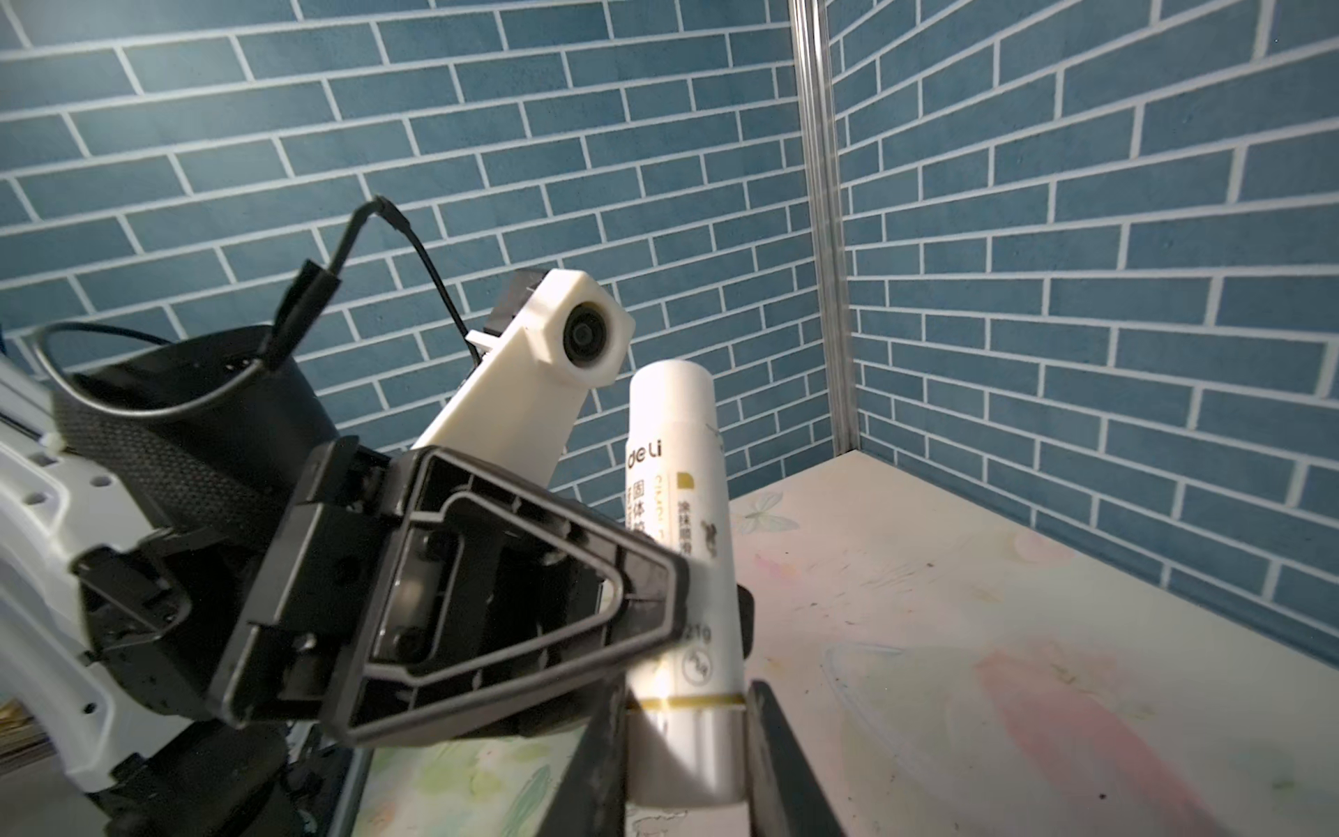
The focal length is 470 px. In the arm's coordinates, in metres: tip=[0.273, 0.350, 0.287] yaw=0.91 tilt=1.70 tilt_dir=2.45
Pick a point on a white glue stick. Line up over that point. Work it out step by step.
White glue stick: at (685, 713)
Spot straight below the gripper: (675, 708)
Gap right in the picture ≈ 0.003 m
Gap up in the picture ≈ -0.008 m
Picture right, in the arm's axes = (cos(yaw), sin(yaw)) = (cos(0.91), sin(0.91)) = (0.614, 0.790)
Picture up, in the arm's axes = (-sin(yaw), cos(yaw)) = (-0.790, 0.614)
Move = gap right × picture right + gap up × picture up = 0.003 × (0.614, 0.790) + (-0.008) × (-0.790, 0.614) = (0.008, -0.003) m
Goal = tip + move = (0.273, 0.350) + (0.008, -0.003) = (0.281, 0.347) m
Distance to move = √(0.008² + (-0.003)²) = 0.009 m
Lined up before the move (within 0.02 m)? 0.009 < 0.02, so yes
